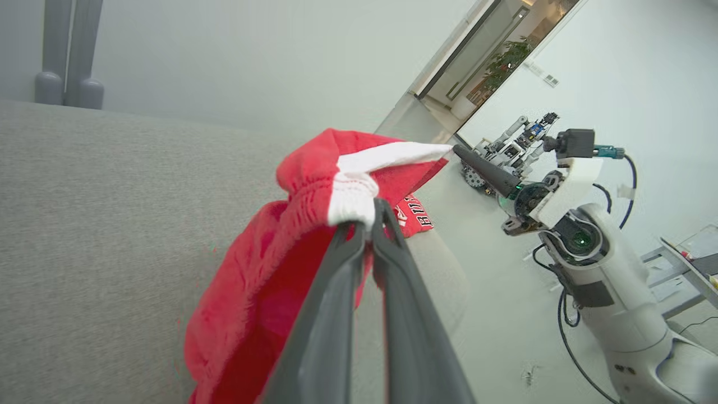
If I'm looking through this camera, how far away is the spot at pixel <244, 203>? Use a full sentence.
Relative to the camera, the spot at pixel <244, 203> sits at a depth of 0.373 meters.
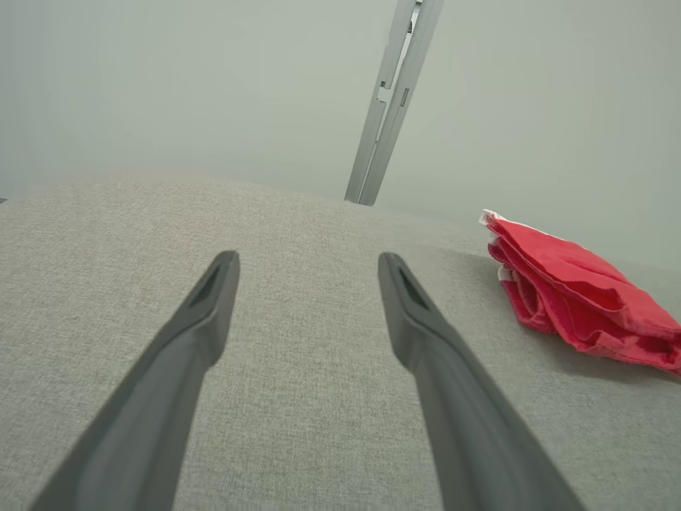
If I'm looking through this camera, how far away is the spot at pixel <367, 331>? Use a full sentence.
Relative to the camera, the spot at pixel <367, 331> sits at a depth of 0.272 meters.
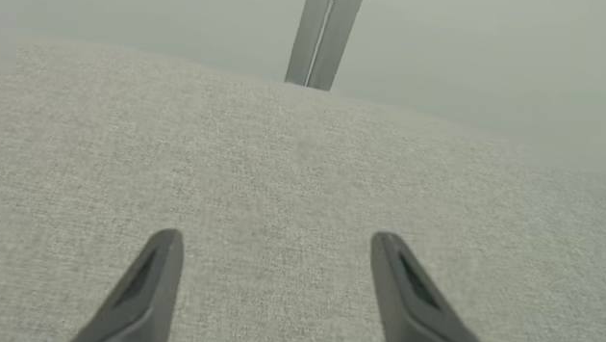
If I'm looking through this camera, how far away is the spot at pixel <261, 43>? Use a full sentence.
Relative to the camera, the spot at pixel <261, 43> sits at a depth of 0.694 meters.
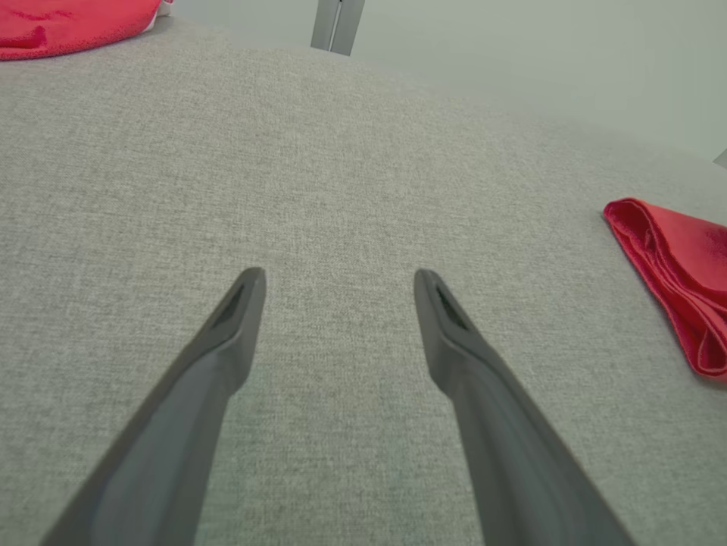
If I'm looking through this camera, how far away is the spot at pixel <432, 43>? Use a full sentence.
Relative to the camera, the spot at pixel <432, 43> sits at a depth of 0.650 meters.
